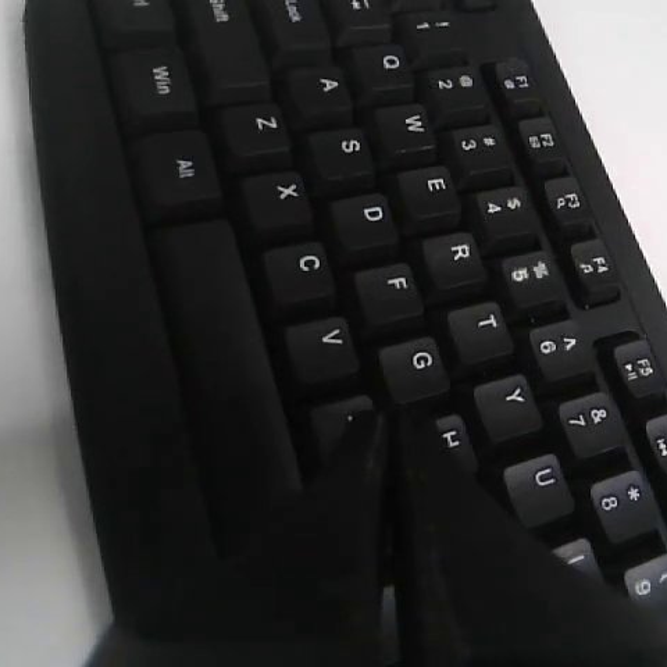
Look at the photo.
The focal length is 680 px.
1. Along the line the hand is pointing, how far ahead of the fingertips does the keyboard at [325, 209] lie in inches? Reply in plain English.
Along the tool axis, the keyboard at [325, 209] sits beyond the tool tip by 2.5 inches.
2. For the next grasp on the keyboard at [325, 209], shift left or shift right? Reply in plain English.
Relative to my fingers, the keyboard at [325, 209] is on my left.
3. How far up or down in the gripper frame must the TCP shift to be aligned with the keyboard at [325, 209] in inches? Reply in plain English.
The vertical component of the keyboard at [325, 209]'s offset from the gripper axis, in the wrist image, is 1.5 inches up.
